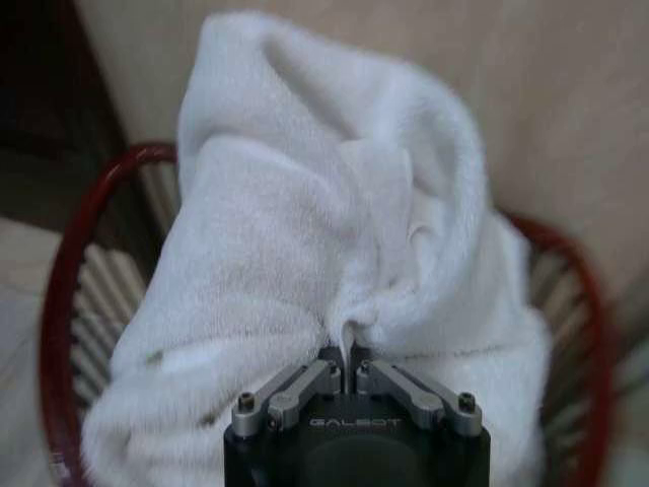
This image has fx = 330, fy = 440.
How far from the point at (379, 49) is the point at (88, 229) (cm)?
Roughly 27.4 centimeters.
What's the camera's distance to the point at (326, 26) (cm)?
25.0 centimeters from the camera.
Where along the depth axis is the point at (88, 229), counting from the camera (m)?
0.289 meters or so.
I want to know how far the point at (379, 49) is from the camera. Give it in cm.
25.0 centimeters, roughly.
